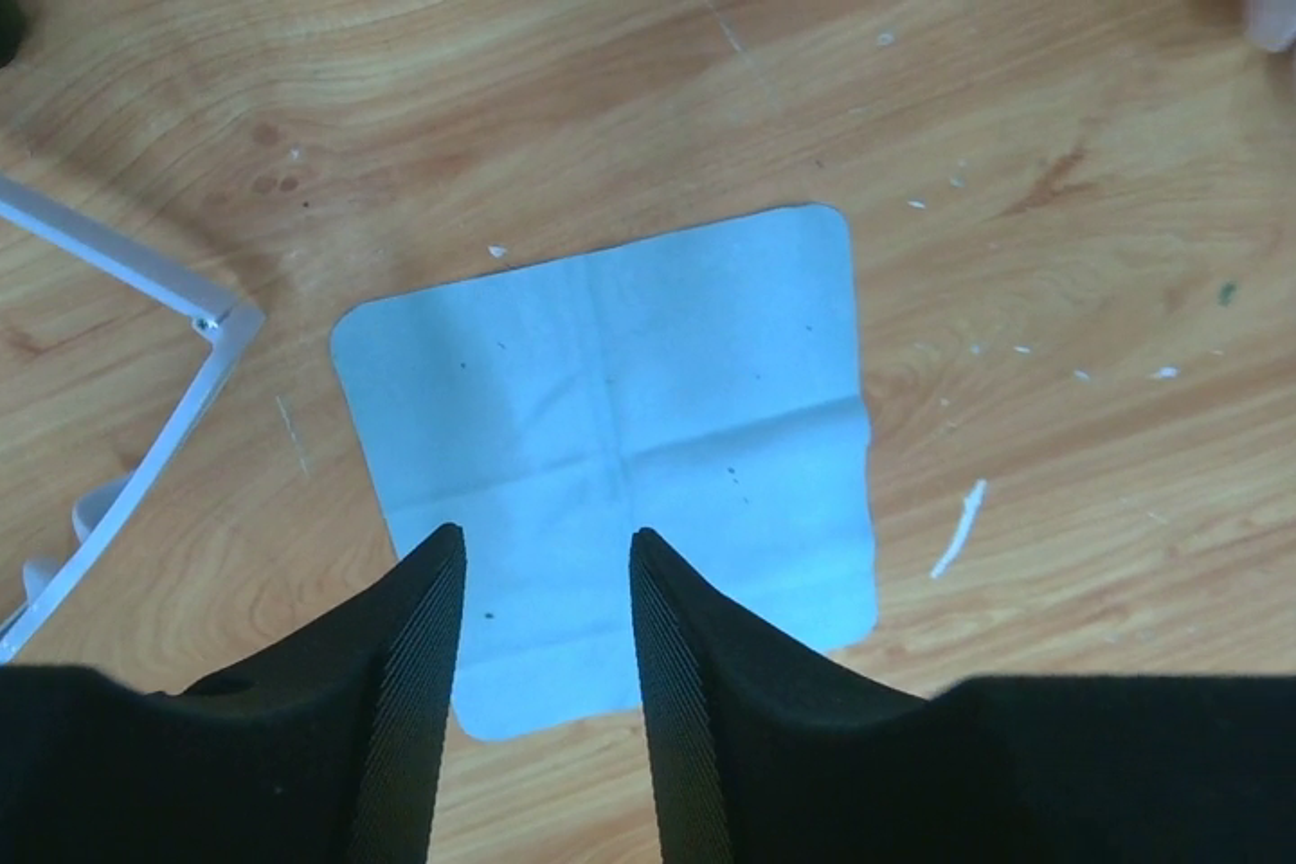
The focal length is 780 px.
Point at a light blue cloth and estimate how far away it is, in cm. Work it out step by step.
Location: (609, 391)
Edge pixels: (391, 531), (865, 420)
Apparent size = sqrt((865 - 391)^2 + (531 - 420)^2) = 487 px
True size ≈ 13.5 cm
Distance from the camera = focal length * true size / apparent size = 780 * 13.5 / 487 = 21.6 cm
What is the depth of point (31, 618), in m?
0.173
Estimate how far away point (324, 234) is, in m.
0.185
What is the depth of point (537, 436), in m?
0.209
